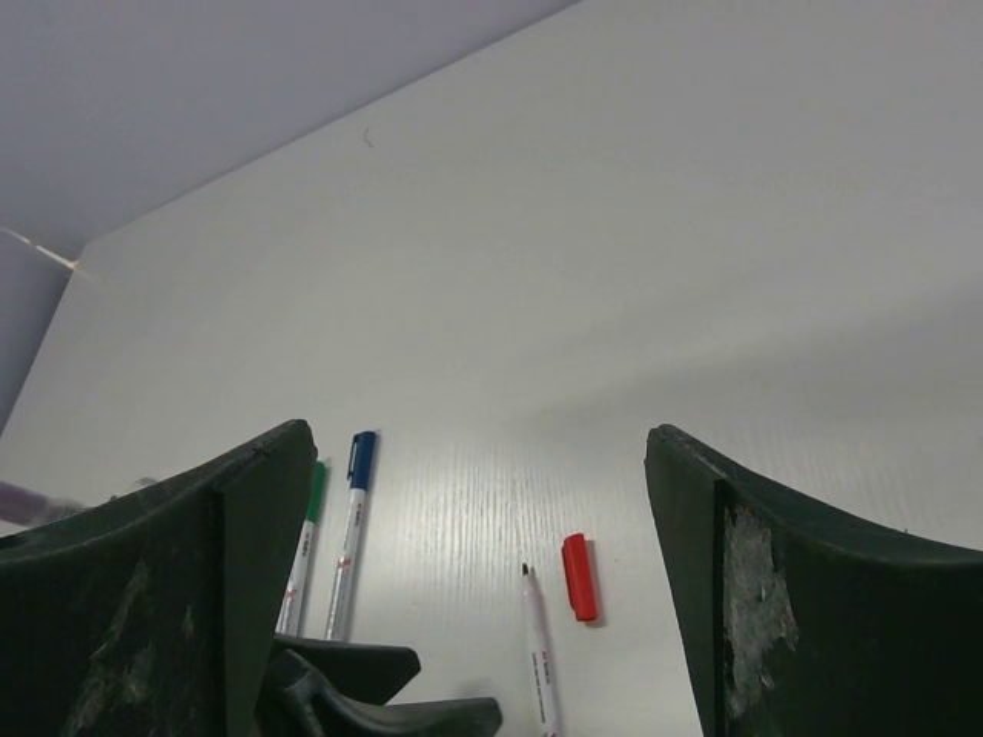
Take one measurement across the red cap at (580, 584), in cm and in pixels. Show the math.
Physical span: about 4.2 cm
Endpoints: (571, 534), (587, 620)
Span in the image = sqrt((587 - 571)^2 + (620 - 534)^2) = 87 px
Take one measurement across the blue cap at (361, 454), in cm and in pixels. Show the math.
Physical span: about 3.8 cm
Endpoints: (357, 487), (365, 431)
Span in the image = sqrt((365 - 357)^2 + (487 - 431)^2) = 57 px
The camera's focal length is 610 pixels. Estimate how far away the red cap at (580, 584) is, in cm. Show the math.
Depth = focal length * physical span / span in the image = 610 * 4.2 / 87 = 29.4 cm
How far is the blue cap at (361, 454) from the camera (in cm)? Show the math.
Depth = focal length * physical span / span in the image = 610 * 3.8 / 57 = 40.7 cm
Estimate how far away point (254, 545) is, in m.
0.114
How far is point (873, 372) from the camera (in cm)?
29.2
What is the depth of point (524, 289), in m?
0.418
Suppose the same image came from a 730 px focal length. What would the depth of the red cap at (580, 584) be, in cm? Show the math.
Depth = focal length * physical span / span in the image = 730 * 4.2 / 87 = 35.2 cm
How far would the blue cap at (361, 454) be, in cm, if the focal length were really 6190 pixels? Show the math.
Depth = focal length * physical span / span in the image = 6190 * 3.8 / 57 = 412.7 cm
